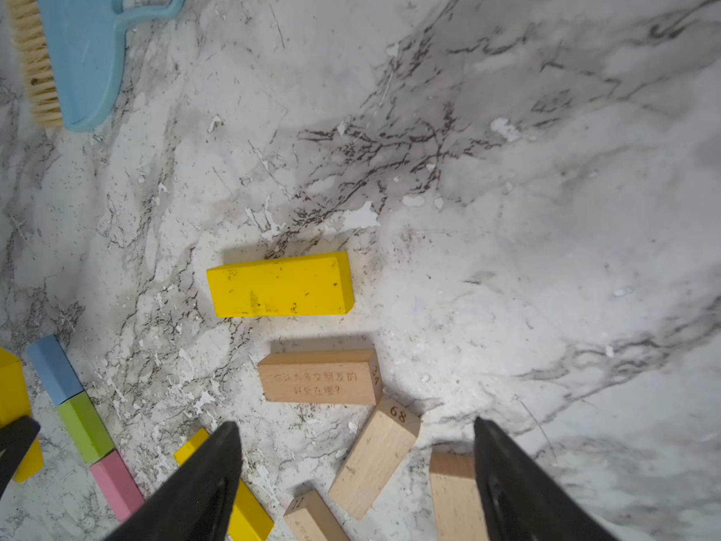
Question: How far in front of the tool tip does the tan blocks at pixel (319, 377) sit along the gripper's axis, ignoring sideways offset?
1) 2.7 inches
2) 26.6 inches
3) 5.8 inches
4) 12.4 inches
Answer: 1) 2.7 inches

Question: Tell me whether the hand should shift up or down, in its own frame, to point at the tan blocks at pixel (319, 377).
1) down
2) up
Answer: 1) down

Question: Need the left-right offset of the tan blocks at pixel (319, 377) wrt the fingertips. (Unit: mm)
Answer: 18 millimetres left

